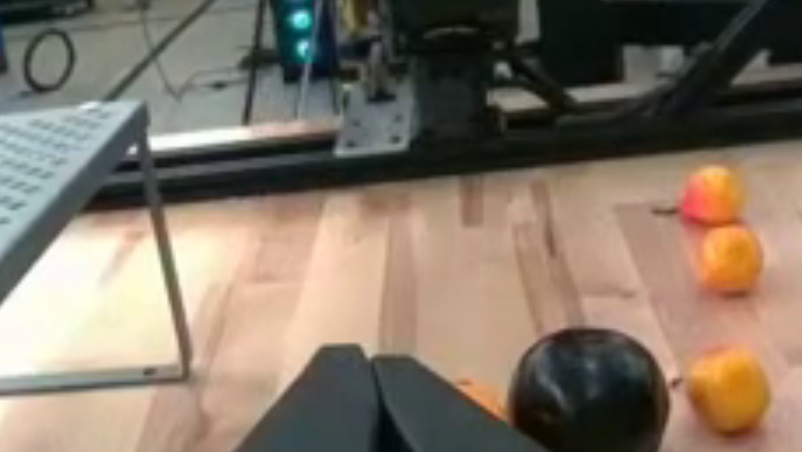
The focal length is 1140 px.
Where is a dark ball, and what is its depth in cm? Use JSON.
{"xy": [586, 404], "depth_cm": 40.2}
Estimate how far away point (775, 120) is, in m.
0.695
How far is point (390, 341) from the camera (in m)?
0.539
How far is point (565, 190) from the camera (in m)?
0.665
